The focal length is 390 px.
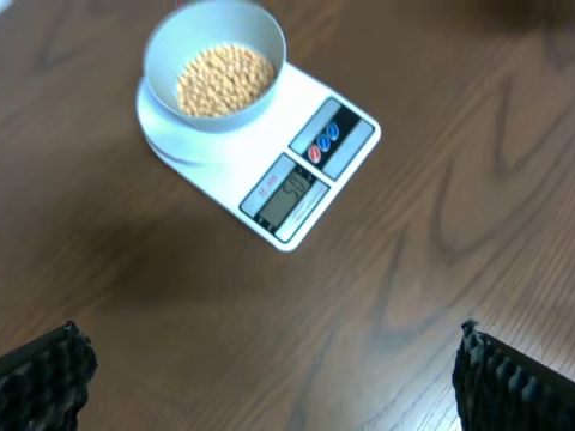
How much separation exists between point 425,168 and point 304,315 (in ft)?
0.585

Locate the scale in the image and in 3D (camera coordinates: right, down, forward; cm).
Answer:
(291, 190), at (0.3, -2.2, 35.3)

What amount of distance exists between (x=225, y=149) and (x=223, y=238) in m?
0.082

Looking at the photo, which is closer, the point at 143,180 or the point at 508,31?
the point at 143,180

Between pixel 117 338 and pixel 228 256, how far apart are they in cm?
12.1

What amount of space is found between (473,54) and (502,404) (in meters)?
0.411

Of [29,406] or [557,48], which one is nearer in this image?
[29,406]

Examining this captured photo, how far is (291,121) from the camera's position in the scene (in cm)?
36.7

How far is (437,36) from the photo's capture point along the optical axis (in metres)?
0.414

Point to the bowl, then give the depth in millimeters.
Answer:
[164,54], 342 millimeters

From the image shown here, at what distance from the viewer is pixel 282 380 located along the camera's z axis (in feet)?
1.062

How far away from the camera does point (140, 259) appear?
36.0 cm

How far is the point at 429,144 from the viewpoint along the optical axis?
1.242 feet

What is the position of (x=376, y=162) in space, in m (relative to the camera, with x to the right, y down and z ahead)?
(0.085, -0.051, 0.376)

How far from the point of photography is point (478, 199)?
0.361 m

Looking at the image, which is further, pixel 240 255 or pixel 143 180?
pixel 143 180

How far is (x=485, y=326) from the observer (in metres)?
0.329

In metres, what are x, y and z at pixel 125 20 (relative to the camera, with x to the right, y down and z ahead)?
(-0.188, -0.226, 0.442)

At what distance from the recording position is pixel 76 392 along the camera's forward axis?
0.092 metres
